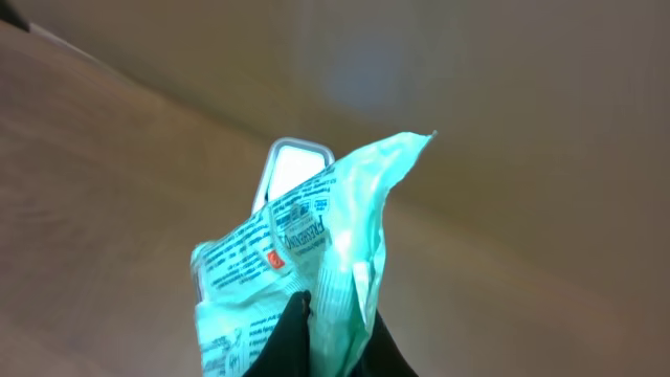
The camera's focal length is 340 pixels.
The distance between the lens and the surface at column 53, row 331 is 37.5 centimetres.
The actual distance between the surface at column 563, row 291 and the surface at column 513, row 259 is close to 8.1 centimetres.
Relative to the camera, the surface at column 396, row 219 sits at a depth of 52.3 centimetres.
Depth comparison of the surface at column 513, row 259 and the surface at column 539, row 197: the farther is the surface at column 513, row 259.
